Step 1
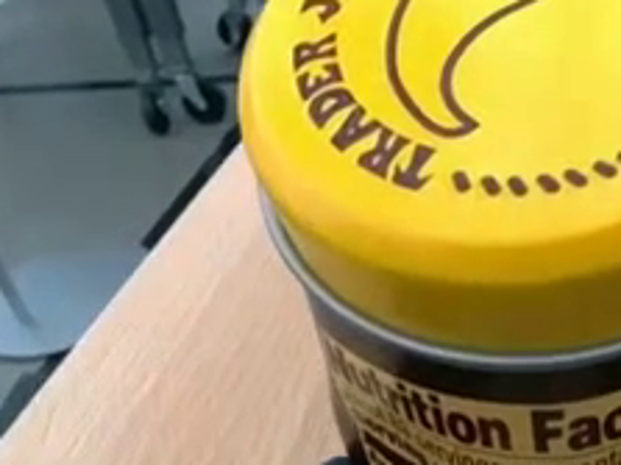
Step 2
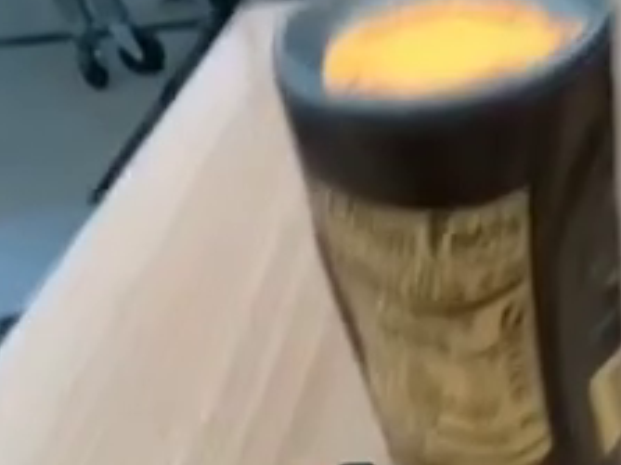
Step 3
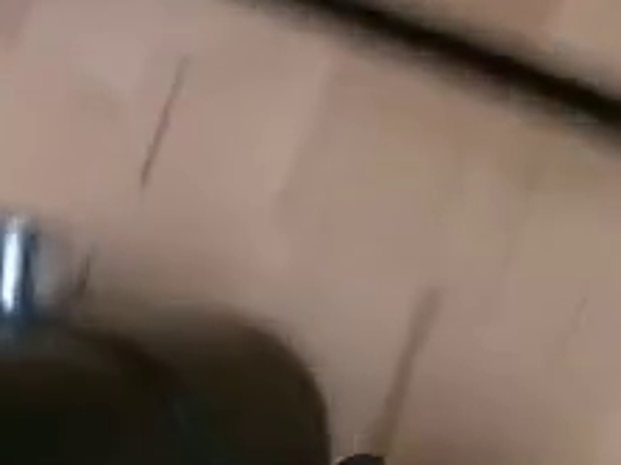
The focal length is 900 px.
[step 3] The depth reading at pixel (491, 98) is 197 millimeters.
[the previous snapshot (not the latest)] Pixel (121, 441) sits 227 millimeters from the camera.
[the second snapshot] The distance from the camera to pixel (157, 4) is 3079 millimeters.
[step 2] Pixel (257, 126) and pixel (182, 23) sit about 2658 millimeters from each other.
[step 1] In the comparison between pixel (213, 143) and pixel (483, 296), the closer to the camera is pixel (483, 296).
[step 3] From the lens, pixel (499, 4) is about 199 millimeters away.
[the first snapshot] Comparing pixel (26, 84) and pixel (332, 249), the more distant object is pixel (26, 84).
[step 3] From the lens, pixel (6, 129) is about 235 millimeters away.
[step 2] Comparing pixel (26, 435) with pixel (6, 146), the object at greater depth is pixel (6, 146).
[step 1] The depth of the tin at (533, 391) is 68 millimeters.
